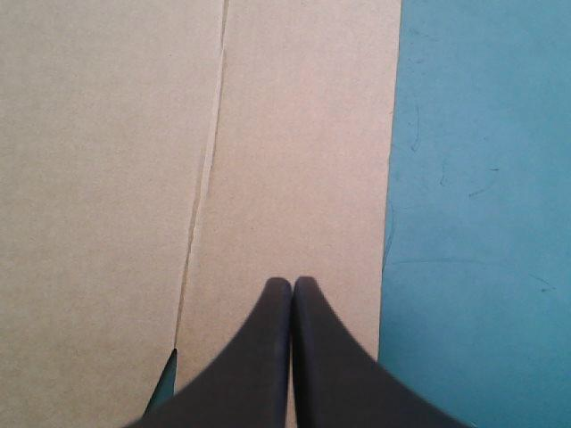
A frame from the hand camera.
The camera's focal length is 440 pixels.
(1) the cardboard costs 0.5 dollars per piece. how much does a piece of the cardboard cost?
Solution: a piece of the cardboard costs 0.5 dollars.
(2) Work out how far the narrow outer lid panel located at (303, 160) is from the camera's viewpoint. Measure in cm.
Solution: 23.7cm
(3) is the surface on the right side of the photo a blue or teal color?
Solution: yes, the surface on the right is a bluish teal.
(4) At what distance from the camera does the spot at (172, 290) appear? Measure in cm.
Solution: 22.7cm
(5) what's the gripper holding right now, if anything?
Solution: nothing
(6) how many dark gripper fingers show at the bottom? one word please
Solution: two
